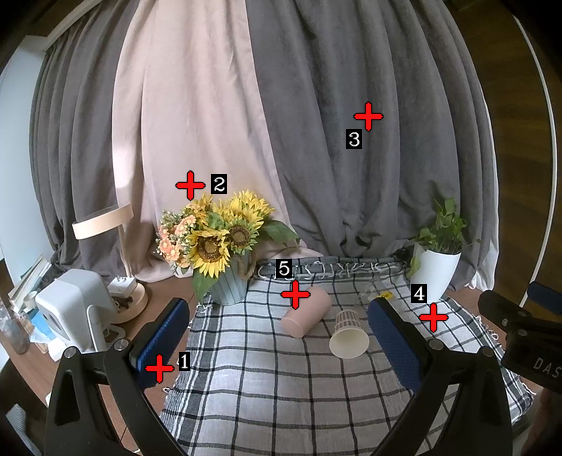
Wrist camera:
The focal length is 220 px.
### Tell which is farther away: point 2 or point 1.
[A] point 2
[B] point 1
A

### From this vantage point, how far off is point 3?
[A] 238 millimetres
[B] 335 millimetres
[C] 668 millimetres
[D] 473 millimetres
D

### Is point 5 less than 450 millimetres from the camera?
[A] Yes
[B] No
B

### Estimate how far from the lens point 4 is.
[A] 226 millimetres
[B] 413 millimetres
B

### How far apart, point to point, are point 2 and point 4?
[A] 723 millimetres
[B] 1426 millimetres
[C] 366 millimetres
A

